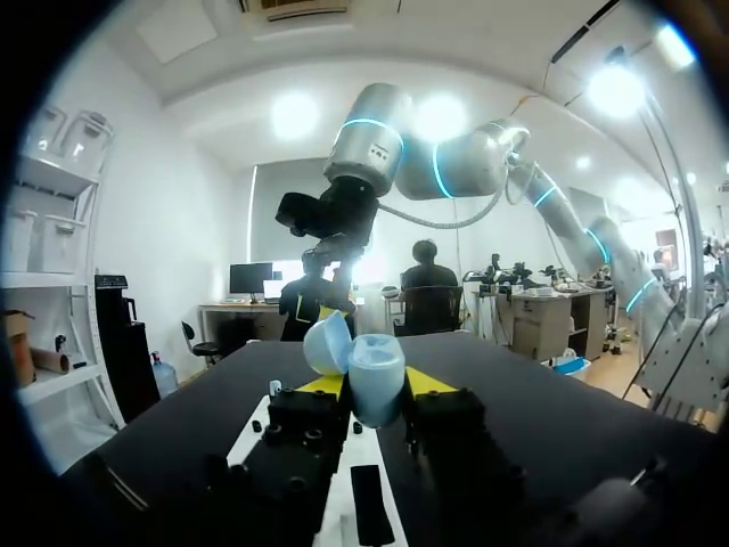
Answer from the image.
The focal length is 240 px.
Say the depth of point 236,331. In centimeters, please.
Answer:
approximately 233.8 cm
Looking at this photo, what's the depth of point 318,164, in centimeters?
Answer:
approximately 267.4 cm
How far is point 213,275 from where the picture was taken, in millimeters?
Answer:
approximately 2192 mm
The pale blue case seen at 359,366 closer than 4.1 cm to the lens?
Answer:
no
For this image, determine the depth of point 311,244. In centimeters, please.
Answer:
approximately 265.0 cm
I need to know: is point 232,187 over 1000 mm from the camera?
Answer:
yes
